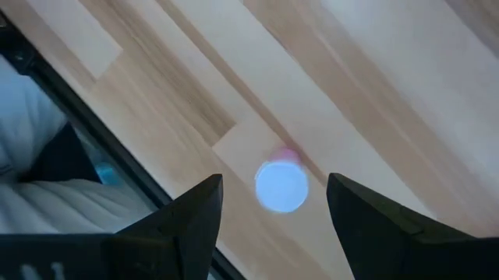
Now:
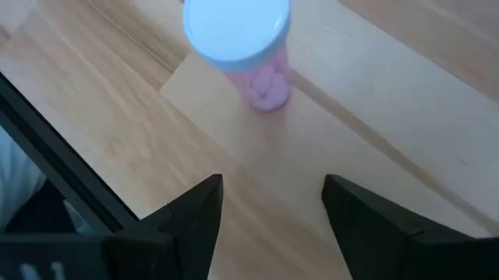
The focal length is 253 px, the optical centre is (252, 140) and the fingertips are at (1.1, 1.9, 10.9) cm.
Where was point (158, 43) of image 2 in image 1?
[211, 111]
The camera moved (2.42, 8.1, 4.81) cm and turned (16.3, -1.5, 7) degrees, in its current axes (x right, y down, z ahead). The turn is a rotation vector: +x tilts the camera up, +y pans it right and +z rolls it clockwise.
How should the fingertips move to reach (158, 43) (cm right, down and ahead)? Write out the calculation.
In image 1: (211, 111)
Lens distortion: small
Without the rotation = (211, 111) rotated by (-16.3, 1.5, -7) degrees = (219, 188)
Parallax in y = 188 - 43 = 145 px
Pixels from centre = 188 - 140 = 48 px
Depth = (focal length · move down - pixels from centre · move ahead) / parallax = (253 · 8.1 - 48 · 4.81) / 145 = (2049.3 - 230.88) / 145 = 1818.42 / 145 = 12.5 cm
Right of the camera = (x - centre x) · depth / focal length = (158 - 252) · 12.5 / 253 = -4.6 cm
Down from the camera = (y - centre y) · depth / focal length = (43 - 140) · 12.5 / 253 = -4.8 cm
From the fingertips = (right, down, depth) - fingertips = (-4.6, -4.8, 12.5) - (1.1, 1.9, 10.9) = (-5.7, -6.7, 1.6) cm
If I closed now, would that point be between the fingertips? no
